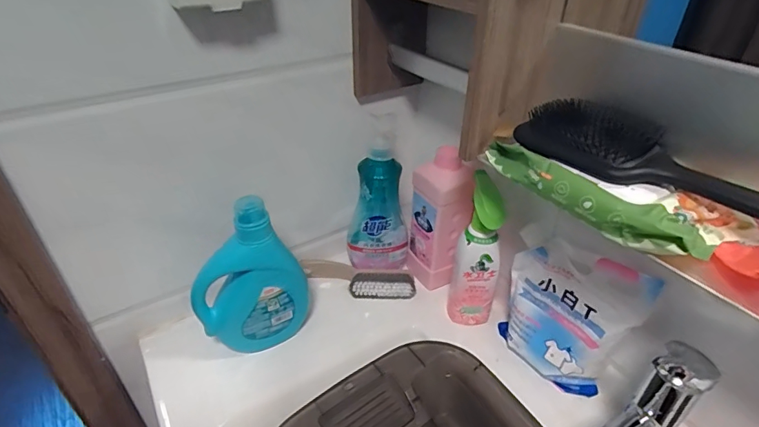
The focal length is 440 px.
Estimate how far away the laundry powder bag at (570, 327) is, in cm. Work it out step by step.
Edges: (513, 260), (650, 314)
True size ≈ 18.7 cm
Size in the image = √((650 - 513)² + (314 - 260)²) = 147 px
Distance from the camera = focal length × true size / size in the image = 440 × 18.7 / 147 = 56.0 cm
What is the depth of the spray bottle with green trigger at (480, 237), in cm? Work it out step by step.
Edges: (491, 177), (463, 325)
True size ≈ 22.1 cm
Size in the image = √((491 - 463)² + (325 - 177)²) = 151 px
Distance from the camera = focal length × true size / size in the image = 440 × 22.1 / 151 = 64.4 cm
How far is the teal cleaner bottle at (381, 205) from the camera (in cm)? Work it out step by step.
Edges: (378, 142), (377, 269)
True size ≈ 20.6 cm
Size in the image = √((378 - 377)² + (269 - 142)²) = 127 px
Distance from the camera = focal length × true size / size in the image = 440 × 20.6 / 127 = 71.4 cm
